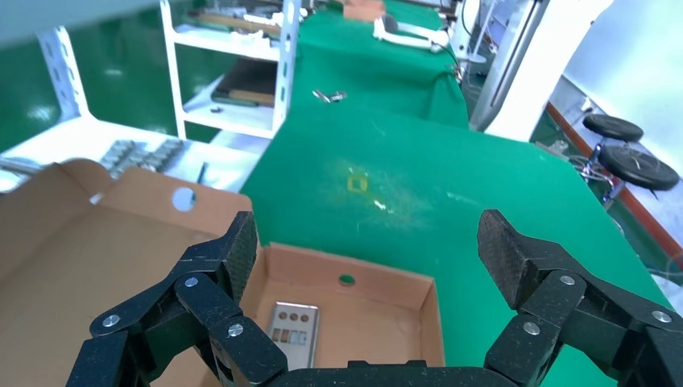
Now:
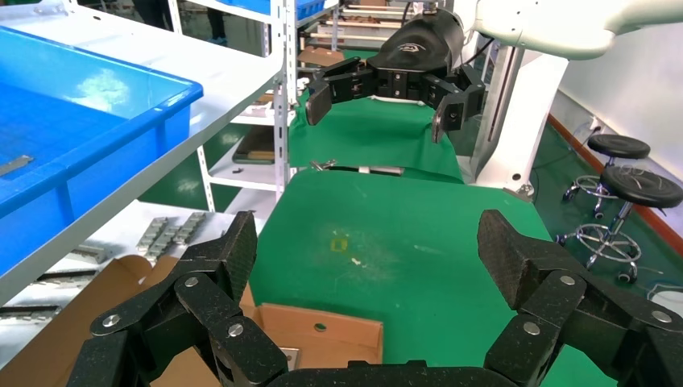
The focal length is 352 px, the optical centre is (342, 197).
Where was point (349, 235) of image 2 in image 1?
[369, 175]
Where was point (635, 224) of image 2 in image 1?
[614, 207]
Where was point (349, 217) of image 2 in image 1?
[367, 155]
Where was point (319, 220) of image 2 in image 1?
[331, 154]
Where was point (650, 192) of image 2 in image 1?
[647, 173]
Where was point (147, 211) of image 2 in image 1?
[108, 131]
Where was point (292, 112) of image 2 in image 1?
[289, 42]
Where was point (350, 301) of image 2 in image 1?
[378, 251]
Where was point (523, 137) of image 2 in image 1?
[528, 105]
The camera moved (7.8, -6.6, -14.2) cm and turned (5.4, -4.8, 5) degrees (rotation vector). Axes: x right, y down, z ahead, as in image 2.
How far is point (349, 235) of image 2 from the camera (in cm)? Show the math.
In image 1: (369, 175)
Lens distortion: small
Without the rotation = (369, 175) rotated by (-5.4, 4.8, -5) degrees = (398, 205)
Shift in x = 398 - 349 = 49 px
Pixels from centre = 398 - 342 = 56 px
Depth = (focal length * move right - pixels from centre * move ahead) / shift = (352 * 7.8 - 56 * (-14.2)) / 49 = (2745.6 - (-795.2)) / 49 = 3540.8 / 49 = 72.3 cm
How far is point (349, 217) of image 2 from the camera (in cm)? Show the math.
In image 1: (367, 155)
Lens distortion: small
Without the rotation = (367, 155) rotated by (-5.4, 4.8, -5) degrees = (394, 185)
Shift in x = 394 - 349 = 45 px
Pixels from centre = 394 - 342 = 52 px
Depth = (focal length * move right - pixels from centre * move ahead) / shift = (352 * 7.8 - 52 * (-14.2)) / 45 = (2745.6 - (-738.4)) / 45 = 3484 / 45 = 77.4 cm
